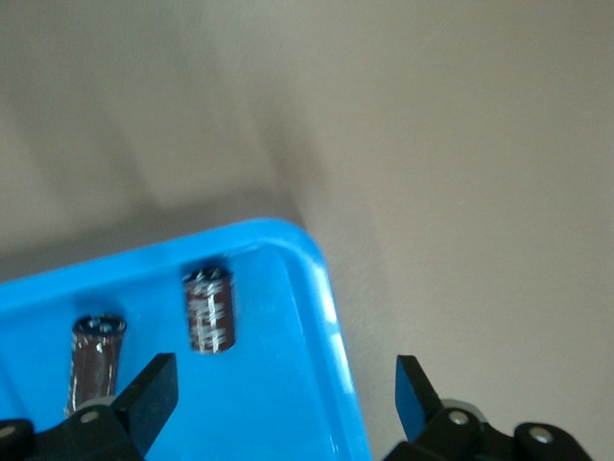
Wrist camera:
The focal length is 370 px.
ok so the smooth bright-blue rectangular plastic tray and the dark brown electrolytic capacitor near (207, 285), which one is further away from the camera in this shot
smooth bright-blue rectangular plastic tray
Tell me how wide the dark brown electrolytic capacitor near (207, 285) is. (in cm) Just the number.
2.6
How long is the dark brown electrolytic capacitor near (207, 285), as best you can tell? (in cm) Just the number.
5.0
